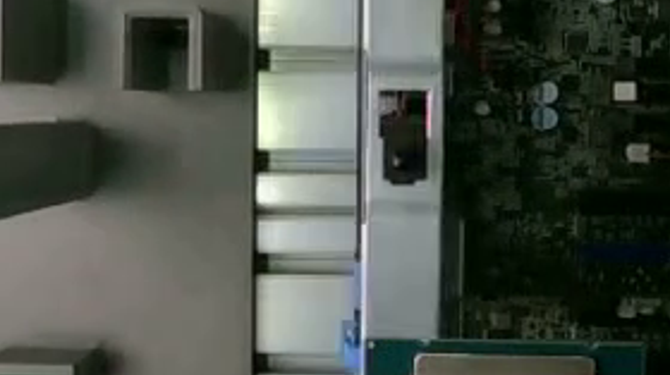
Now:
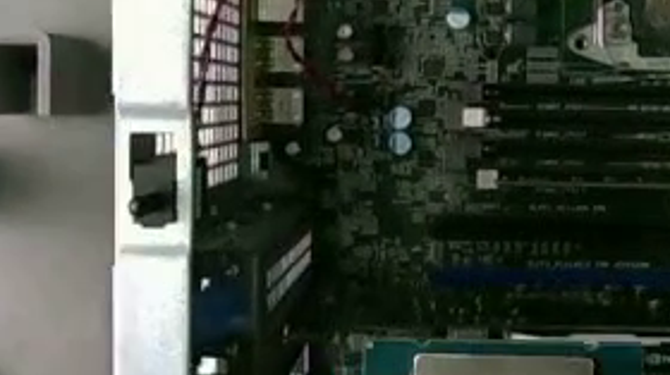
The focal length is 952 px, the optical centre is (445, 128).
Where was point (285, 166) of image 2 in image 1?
hidden
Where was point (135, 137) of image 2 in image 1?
[383, 94]
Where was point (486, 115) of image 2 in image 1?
[637, 90]
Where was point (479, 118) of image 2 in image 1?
[631, 92]
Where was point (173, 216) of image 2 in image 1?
[422, 173]
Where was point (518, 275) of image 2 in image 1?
[661, 250]
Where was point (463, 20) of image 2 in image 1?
out of view
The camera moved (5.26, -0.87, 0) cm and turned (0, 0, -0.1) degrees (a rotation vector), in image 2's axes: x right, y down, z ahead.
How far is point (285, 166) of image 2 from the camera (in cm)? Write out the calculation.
In image 1: hidden, so can't triangulate
Depth by eye ≈ 33.8 cm
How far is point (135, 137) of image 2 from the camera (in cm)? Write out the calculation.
In image 1: (383, 94)
Lens distortion: small
Without the rotation = (383, 94) rotated by (0, 0, 0.1) degrees = (383, 94)
Disparity in x = 383 - 135 = 248 px
Pixels from centre = 383 - 445 = -62 px
Depth = (focal length * move right - pixels from centre * move ahead) / disparity = (952 * 5.26 - (-62) * 0) / 248 = (5007.52 - 0) / 248 = 5007.52 / 248 = 20.2 cm
